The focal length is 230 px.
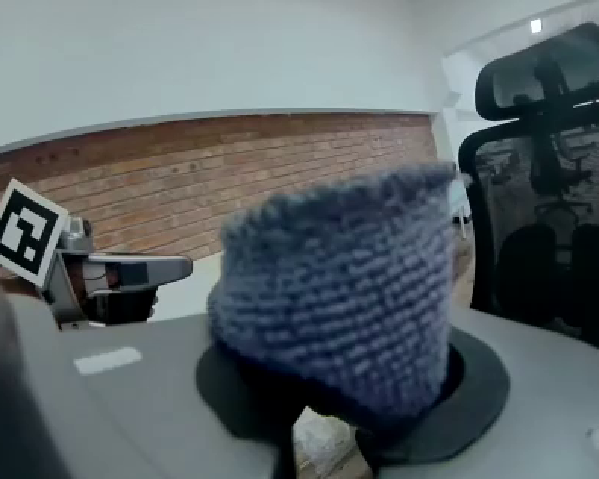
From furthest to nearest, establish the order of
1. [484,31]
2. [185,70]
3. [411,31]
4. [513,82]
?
[411,31] → [484,31] → [185,70] → [513,82]

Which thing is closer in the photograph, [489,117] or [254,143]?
[489,117]

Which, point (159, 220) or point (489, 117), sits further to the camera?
point (159, 220)

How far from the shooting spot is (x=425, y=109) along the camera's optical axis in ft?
5.926

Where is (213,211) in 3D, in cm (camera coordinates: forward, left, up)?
(118.2, 44.4, 13.0)

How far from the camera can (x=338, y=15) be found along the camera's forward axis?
4.006 ft

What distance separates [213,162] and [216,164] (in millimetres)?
17

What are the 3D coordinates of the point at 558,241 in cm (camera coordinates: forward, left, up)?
(28.5, -51.3, -4.4)

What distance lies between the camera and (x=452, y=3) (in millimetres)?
1218

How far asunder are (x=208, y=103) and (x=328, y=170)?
2.776ft

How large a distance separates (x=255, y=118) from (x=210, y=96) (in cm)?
30.4

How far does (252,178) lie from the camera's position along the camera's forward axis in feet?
4.123

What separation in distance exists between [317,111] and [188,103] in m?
0.801

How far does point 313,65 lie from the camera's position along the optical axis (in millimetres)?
1200

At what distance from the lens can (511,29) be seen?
3.168 feet

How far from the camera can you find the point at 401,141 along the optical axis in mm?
1846

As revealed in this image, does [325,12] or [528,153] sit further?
[325,12]

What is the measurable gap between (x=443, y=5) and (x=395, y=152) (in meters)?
1.946

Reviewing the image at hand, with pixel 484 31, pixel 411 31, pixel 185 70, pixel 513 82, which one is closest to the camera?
pixel 513 82

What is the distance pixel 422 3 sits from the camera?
147.7cm

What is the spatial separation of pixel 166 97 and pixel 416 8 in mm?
2929

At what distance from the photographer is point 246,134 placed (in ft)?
3.962

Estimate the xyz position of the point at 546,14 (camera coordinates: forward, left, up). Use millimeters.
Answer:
(593, -2187, 1980)
